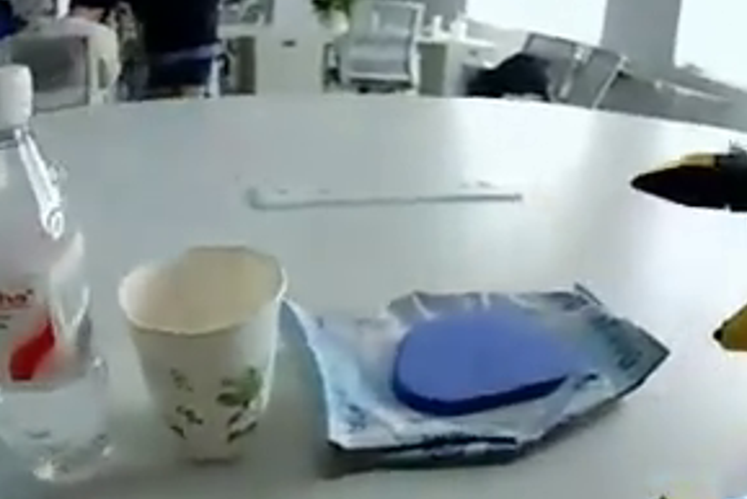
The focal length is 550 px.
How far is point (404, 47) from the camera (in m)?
3.16
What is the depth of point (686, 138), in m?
1.07
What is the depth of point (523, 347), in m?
0.31
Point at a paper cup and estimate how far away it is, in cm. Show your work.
Position in the image: (200, 308)
Edges: (190, 252), (248, 435)
Size in pixels = √((248 − 190)² + (435 − 252)²) = 192 px
Physical size ≈ 8.8 cm
Distance = focal length × physical size ÷ size in pixels = 550 × 8.8 ÷ 192 = 25.2 cm
